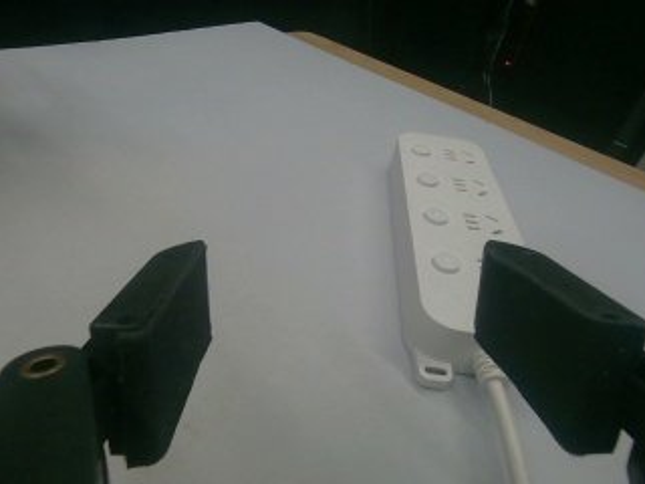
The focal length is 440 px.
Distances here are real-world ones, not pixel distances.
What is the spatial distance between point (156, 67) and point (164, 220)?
28.1 cm

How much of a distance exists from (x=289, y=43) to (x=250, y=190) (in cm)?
38.3

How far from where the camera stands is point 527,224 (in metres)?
0.334

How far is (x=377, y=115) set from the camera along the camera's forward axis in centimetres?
45.3

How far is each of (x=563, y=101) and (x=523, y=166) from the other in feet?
5.520

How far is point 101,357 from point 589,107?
203.1 centimetres

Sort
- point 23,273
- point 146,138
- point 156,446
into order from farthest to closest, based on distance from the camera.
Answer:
point 146,138
point 23,273
point 156,446

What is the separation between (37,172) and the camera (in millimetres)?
295

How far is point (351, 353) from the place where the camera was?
0.220 m

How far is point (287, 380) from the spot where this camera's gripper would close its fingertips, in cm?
10.8

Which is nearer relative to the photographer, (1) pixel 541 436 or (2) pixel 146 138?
(1) pixel 541 436

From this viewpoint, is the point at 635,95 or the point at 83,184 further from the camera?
the point at 635,95

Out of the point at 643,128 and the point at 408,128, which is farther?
the point at 643,128

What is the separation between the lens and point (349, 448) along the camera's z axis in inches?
7.18

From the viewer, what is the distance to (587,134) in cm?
175.1

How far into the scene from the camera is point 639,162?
155.1 centimetres

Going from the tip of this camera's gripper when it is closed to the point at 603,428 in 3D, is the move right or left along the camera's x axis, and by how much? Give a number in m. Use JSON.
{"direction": "right", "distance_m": 0.044}

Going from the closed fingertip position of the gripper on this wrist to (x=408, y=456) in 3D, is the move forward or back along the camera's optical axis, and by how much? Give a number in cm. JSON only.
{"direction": "forward", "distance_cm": 7.1}

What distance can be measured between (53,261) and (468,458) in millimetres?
231

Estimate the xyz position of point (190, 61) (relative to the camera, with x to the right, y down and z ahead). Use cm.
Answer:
(-15.6, -21.2, 50.5)

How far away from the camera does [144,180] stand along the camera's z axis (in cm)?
30.7

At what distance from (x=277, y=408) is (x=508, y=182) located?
28.7 centimetres

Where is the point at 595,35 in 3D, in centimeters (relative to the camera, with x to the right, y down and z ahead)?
(99.6, -75.7, 165.7)

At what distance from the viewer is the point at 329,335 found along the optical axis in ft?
0.743

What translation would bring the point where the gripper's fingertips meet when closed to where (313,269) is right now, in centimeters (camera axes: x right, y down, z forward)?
(-0.8, 1.0, 15.1)

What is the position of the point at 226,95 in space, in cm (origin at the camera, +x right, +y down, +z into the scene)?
(-9.9, -15.0, 44.4)

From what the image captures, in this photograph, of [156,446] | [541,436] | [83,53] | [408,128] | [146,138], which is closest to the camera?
[156,446]
